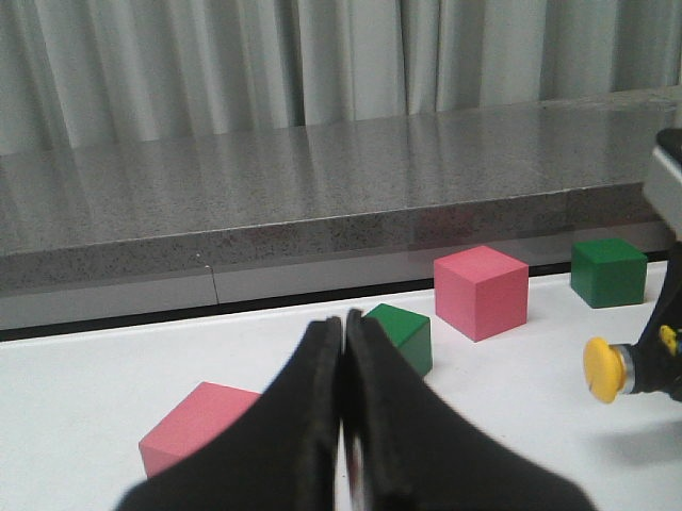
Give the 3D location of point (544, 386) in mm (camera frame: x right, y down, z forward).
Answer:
(156, 120, 406)

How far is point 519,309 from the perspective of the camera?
0.478 metres

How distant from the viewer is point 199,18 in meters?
1.016

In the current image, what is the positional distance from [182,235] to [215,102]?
632 millimetres

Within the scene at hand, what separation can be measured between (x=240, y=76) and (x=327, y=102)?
19.0 centimetres

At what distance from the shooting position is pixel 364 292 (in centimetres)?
57.5

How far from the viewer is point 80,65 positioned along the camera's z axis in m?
1.075

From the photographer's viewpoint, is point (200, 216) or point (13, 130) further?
point (13, 130)

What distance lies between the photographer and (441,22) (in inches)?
41.94

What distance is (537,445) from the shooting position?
352 mm

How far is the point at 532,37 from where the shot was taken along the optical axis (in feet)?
3.591

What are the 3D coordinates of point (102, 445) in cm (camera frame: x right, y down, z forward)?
(-17.8, 15.9, 39.2)

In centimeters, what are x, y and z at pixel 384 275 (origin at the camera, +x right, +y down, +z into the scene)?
(4.6, 4.7, 56.7)

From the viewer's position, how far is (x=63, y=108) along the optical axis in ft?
3.526

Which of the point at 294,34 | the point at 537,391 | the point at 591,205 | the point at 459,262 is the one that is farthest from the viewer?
the point at 294,34

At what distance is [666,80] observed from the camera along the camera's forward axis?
114.6 cm

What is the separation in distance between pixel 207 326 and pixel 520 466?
20.00 inches

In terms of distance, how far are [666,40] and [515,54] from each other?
32.4 cm

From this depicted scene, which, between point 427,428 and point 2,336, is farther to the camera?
point 2,336

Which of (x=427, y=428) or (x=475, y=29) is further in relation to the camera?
(x=475, y=29)

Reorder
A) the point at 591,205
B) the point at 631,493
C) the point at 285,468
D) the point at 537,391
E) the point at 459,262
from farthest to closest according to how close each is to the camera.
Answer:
the point at 591,205
the point at 459,262
the point at 537,391
the point at 631,493
the point at 285,468

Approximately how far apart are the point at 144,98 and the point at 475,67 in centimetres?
70.5

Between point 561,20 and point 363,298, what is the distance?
2.938 ft
